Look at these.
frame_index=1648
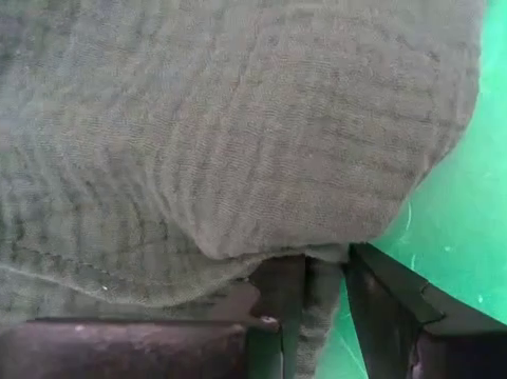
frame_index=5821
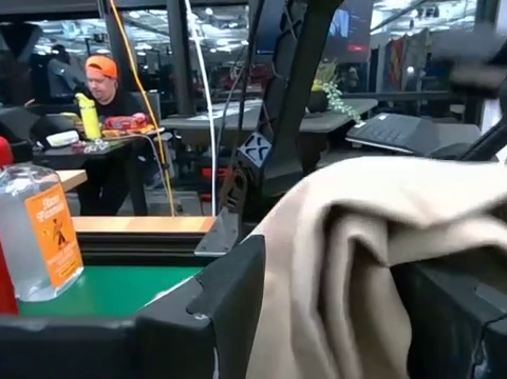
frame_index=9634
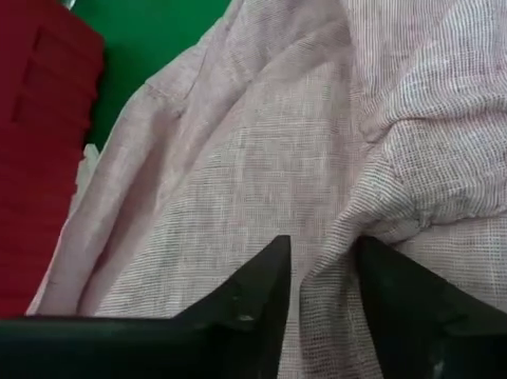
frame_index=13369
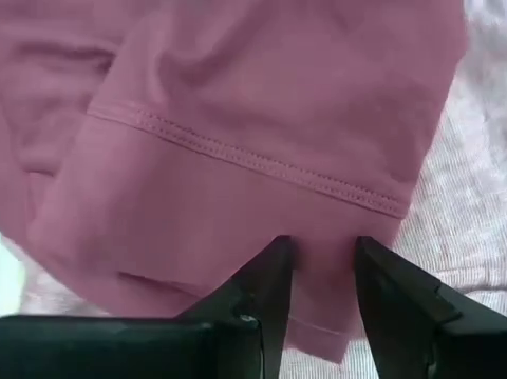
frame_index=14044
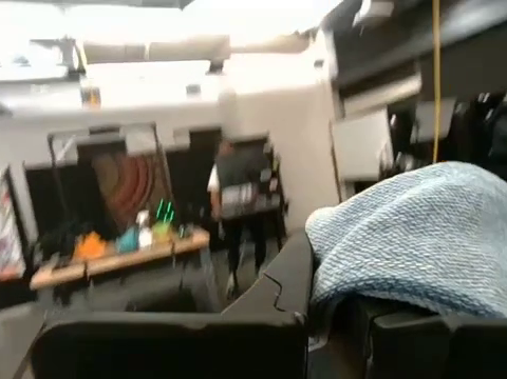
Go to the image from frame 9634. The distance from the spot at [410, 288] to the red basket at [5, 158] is 11.9 in.
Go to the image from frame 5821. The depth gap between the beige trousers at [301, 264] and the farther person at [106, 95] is 92.6 in.
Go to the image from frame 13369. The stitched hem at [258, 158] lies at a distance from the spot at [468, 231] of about 3.0 in.
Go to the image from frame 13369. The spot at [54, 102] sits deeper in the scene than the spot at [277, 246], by 1.6 in.
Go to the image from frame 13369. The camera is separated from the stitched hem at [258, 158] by 4.1 in.
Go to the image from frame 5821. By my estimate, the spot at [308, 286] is 3.6 in from the camera.
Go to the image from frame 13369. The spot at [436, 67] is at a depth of 4.1 in.
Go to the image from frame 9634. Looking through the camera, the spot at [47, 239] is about 11.7 in away.
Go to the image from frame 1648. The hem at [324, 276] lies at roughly 3.8 in from the camera.
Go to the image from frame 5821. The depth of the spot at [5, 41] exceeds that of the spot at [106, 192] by 39.5 in.
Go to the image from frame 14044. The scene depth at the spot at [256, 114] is 147.6 in.
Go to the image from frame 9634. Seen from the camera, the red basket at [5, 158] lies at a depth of 10.7 in.
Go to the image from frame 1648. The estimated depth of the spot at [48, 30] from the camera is 3.9 in.
